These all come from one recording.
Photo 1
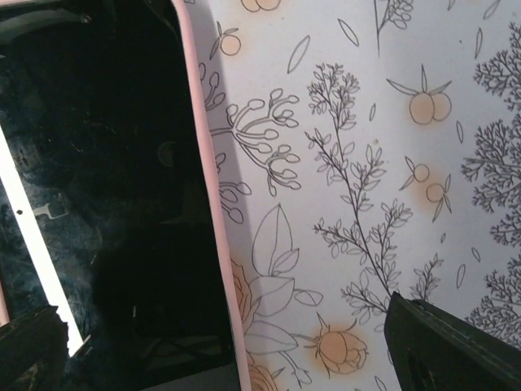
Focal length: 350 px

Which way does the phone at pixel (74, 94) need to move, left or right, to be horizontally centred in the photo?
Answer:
Right
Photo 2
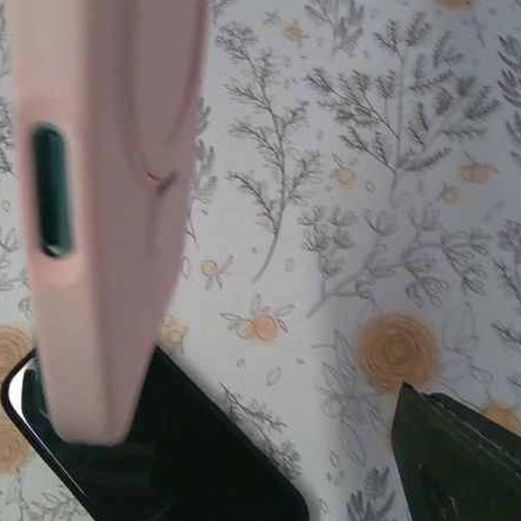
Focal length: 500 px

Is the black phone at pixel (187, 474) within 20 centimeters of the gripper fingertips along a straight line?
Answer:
Yes
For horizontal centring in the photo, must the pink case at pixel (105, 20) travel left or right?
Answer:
Right
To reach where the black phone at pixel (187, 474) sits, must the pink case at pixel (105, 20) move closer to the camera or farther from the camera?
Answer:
Farther
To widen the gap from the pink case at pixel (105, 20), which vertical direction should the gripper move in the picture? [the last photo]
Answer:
Down
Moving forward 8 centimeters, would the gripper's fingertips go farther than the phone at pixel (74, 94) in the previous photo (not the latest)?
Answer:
Yes
